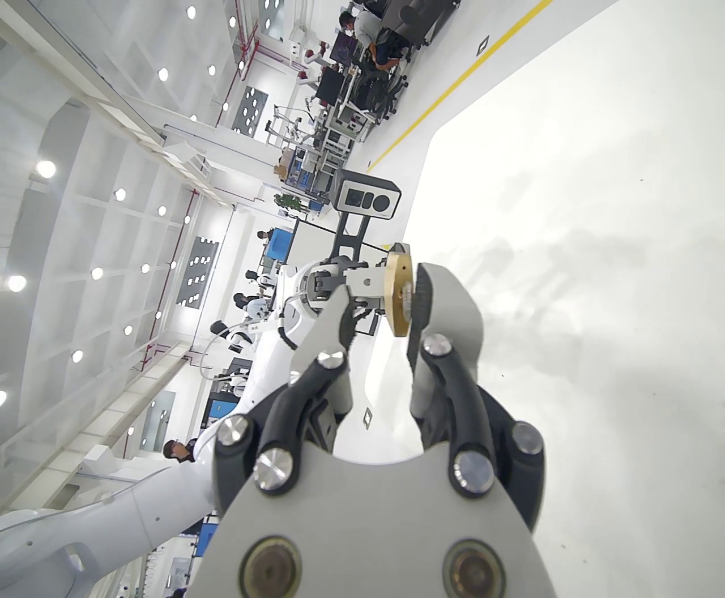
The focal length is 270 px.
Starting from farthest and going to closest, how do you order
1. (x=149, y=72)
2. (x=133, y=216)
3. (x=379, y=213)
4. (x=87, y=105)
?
(x=133, y=216) → (x=149, y=72) → (x=87, y=105) → (x=379, y=213)

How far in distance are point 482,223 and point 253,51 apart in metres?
7.819

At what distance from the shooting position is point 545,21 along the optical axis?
4.416 feet

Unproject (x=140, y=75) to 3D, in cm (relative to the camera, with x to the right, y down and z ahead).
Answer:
(-307.2, -282.7, 332.6)

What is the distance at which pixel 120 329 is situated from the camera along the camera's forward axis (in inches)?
182.60

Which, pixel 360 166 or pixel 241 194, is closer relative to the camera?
pixel 360 166

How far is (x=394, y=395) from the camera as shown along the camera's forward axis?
47.7 cm

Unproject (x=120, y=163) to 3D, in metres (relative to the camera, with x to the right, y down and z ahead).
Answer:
(-3.577, -1.747, 3.666)

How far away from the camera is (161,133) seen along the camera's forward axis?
3938 mm

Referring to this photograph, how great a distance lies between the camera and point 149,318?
5.395 m

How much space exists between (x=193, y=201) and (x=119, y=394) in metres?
4.068

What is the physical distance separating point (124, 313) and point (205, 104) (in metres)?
4.261

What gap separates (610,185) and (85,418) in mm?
6678

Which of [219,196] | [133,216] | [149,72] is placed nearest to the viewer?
[149,72]

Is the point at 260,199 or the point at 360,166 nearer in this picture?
the point at 360,166

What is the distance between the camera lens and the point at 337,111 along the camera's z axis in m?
4.426

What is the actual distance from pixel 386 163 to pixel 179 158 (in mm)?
3416

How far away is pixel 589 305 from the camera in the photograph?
21.8 cm

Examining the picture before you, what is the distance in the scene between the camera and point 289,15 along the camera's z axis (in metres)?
5.142

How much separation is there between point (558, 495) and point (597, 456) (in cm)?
4.7

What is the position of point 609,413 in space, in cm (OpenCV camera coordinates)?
(17.3, 9.2, 18.3)

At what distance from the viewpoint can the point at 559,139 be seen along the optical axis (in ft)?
0.937

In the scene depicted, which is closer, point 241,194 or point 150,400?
point 150,400
